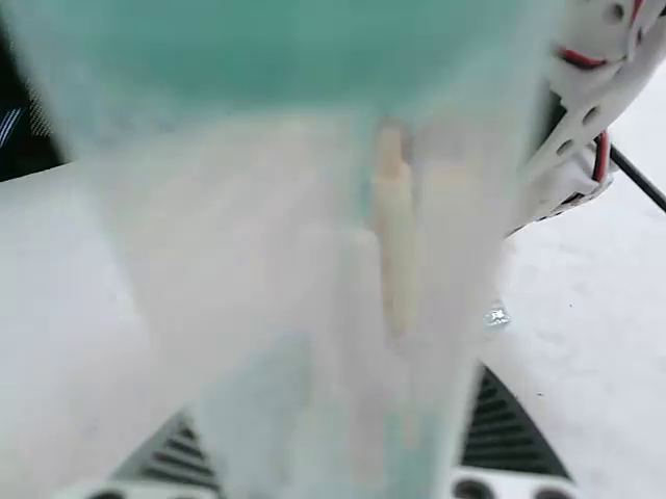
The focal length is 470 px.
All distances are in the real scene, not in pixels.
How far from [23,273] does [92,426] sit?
16.1 centimetres

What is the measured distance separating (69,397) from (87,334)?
1.70 inches

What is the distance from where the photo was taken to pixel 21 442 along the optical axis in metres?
0.24

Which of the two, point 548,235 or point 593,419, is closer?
point 593,419

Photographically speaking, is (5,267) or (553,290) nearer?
(553,290)

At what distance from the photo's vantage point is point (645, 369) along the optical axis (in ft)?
0.70

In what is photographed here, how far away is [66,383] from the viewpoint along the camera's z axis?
0.26 metres

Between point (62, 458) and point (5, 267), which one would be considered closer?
point (62, 458)

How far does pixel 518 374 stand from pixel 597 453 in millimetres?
43

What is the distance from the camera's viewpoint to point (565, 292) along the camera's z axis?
249 mm

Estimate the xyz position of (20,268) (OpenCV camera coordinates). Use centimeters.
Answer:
(-23.1, 1.1, 34.5)

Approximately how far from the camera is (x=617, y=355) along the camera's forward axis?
0.22 metres

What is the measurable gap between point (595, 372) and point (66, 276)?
33.0 cm

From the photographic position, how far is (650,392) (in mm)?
206

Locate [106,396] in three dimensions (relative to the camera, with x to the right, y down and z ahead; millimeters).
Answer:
(-122, 76, 251)

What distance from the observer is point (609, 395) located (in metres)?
0.21

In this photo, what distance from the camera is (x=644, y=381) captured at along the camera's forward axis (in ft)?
0.69
